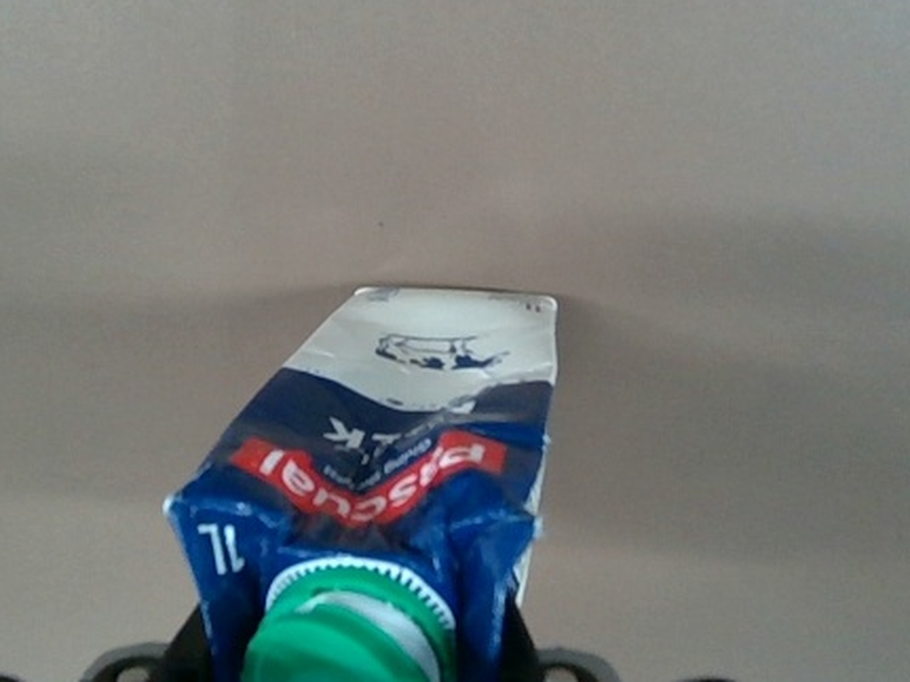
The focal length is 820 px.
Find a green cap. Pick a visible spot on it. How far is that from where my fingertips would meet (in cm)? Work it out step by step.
Where the fingertips would meet: at (369, 613), depth ≈ 16.4 cm
Green cap: at (349, 659), depth ≈ 11.8 cm
Ahead = object depth - fingertip depth = 11.8 - 16.4 = -4.6 cm
Right of the fingertips ≈ 0.0 cm
Down from the fingertips ≈ -1.0 cm
Total distance = √(ahead² + right² + down²) = √((-4.6)² + 0.0² + (-1.0)²) = 4.7 cm
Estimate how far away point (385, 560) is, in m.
0.12
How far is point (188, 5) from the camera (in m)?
0.29
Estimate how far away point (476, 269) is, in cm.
31.3
